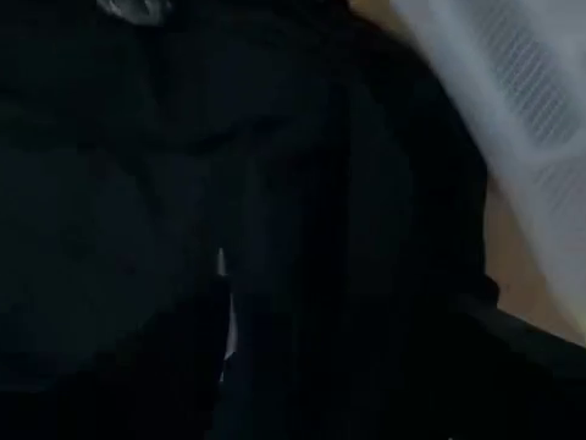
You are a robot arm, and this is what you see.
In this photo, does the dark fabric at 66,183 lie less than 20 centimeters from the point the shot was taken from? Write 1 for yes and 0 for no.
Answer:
0
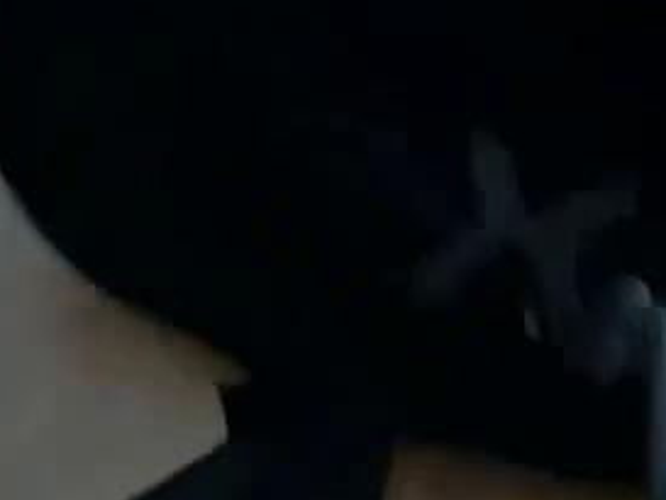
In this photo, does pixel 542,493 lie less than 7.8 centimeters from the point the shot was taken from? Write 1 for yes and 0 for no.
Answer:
0
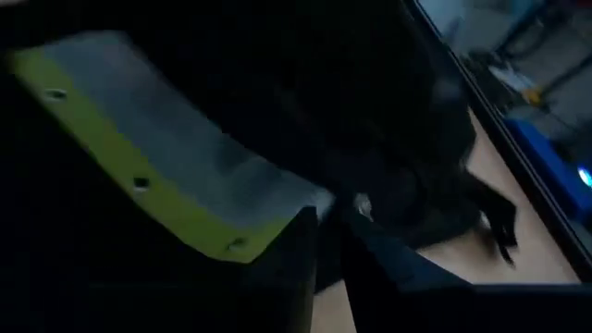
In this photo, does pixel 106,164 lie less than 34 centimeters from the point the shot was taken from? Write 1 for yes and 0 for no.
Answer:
1
